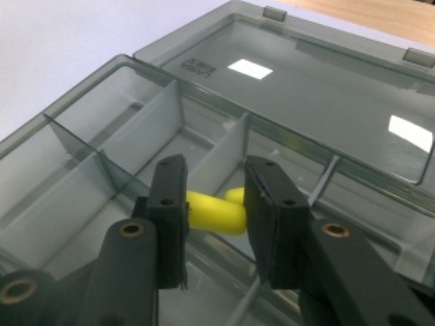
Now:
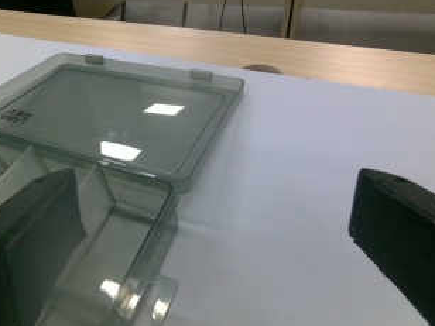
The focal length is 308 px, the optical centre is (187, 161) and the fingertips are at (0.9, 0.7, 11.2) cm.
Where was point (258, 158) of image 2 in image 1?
out of view
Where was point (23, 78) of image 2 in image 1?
[198, 23]
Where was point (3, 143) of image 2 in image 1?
[207, 100]
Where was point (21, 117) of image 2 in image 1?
[205, 70]
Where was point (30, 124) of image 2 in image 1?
[216, 81]
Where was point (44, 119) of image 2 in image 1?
[230, 77]
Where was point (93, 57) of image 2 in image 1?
[276, 11]
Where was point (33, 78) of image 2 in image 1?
[206, 25]
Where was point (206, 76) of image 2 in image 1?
[428, 61]
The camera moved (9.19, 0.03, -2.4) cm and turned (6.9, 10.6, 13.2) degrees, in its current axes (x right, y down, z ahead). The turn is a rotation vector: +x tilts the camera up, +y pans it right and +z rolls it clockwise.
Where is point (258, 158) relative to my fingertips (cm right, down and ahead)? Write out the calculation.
Same point in image 1: out of view, so can't triangulate
Depth by eye: about 22.1 cm
Right of the camera = (x - centre x) * depth / focal length = (258 - 187) * 22.1 / 308 = 5.1 cm
Down from the camera = (y - centre y) * depth / focal length = (158 - 161) * 22.1 / 308 = -0.2 cm
Offset = (right, down, depth) - fingertips = (5.1, -0.2, 22.1) - (0.9, 0.7, 11.2) = (4.2, -0.9, 10.9) cm
Between the fingers? no
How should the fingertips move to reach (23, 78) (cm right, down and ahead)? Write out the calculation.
Same point in image 1: (198, 23)
Lens distortion: small
With the camera's turn undone = (198, 23) rotated by (-6.9, -10.6, -13.2) degrees = (115, 71)
Shift in x = 115 - 23 = 92 px
Pixels from centre = 115 - 187 = -72 px
Depth = (focal length * move right - pixels from centre * move ahead) / shift = (308 * 9.19 - (-72) * (-2.4)) / 92 = (2830.52 - 172.8) / 92 = 2657.72 / 92 = 28.9 cm
Right of the camera: about -15.5 cm
Down from the camera: about -7.9 cm
Offset = (right, down, depth) - fingertips = (-15.5, -7.9, 28.9) - (0.9, 0.7, 11.2) = (-16.4, -8.6, 17.7) cm
Between the fingers? no
